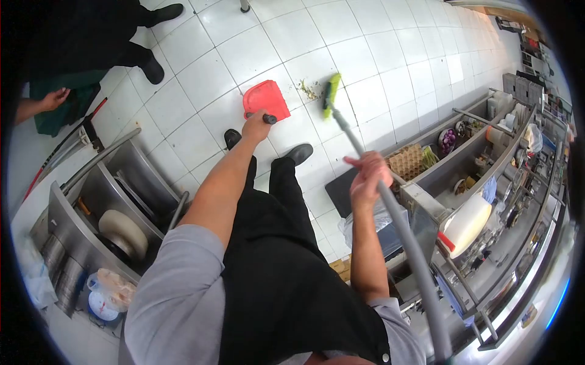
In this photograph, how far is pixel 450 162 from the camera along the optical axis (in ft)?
3.194

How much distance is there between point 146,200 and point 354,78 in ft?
5.460

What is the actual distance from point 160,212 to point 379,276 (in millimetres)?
1304

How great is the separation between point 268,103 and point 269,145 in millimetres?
286

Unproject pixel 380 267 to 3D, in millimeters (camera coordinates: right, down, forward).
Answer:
(204, 200, 385)

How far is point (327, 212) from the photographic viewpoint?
1594 mm

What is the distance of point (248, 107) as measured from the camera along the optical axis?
3.286 feet

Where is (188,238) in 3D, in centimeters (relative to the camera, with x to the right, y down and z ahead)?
(-14.7, 7.4, 21.9)

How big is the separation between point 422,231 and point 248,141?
1.020m

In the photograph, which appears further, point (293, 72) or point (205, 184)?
point (293, 72)

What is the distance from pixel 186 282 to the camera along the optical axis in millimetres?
177

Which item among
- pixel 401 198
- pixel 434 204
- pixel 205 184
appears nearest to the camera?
pixel 205 184

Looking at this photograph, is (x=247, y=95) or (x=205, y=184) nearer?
(x=205, y=184)

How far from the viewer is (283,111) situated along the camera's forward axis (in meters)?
1.114

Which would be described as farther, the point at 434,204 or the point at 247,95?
the point at 247,95

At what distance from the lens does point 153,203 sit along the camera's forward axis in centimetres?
102.0

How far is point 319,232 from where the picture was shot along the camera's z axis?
1.711 m

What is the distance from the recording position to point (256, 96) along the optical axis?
100.7 cm

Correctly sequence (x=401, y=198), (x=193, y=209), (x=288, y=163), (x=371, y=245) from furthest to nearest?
(x=288, y=163)
(x=401, y=198)
(x=371, y=245)
(x=193, y=209)

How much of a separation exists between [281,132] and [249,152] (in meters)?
0.768

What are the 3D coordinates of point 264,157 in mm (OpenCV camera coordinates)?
(-208, -176, 1237)

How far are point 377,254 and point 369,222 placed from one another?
8.8cm

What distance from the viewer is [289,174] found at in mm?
1120
